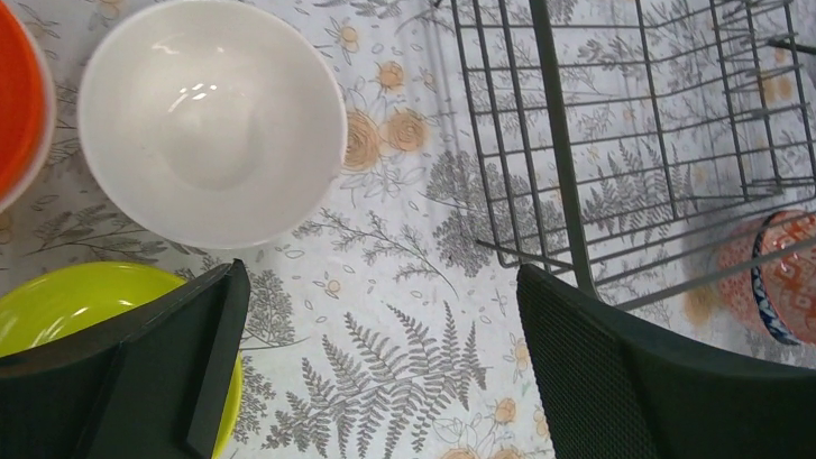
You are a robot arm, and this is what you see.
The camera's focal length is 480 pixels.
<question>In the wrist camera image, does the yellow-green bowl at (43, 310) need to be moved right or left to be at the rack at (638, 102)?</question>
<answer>Right</answer>
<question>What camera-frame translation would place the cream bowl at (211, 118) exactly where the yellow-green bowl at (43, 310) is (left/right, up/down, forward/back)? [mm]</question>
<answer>53 mm left; 96 mm down; 62 mm back</answer>
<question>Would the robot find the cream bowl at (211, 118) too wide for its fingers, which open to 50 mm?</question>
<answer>Yes</answer>
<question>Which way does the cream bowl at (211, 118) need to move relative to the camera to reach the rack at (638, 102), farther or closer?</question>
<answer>Farther</answer>
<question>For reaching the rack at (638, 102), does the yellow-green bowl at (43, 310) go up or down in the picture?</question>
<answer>Up</answer>
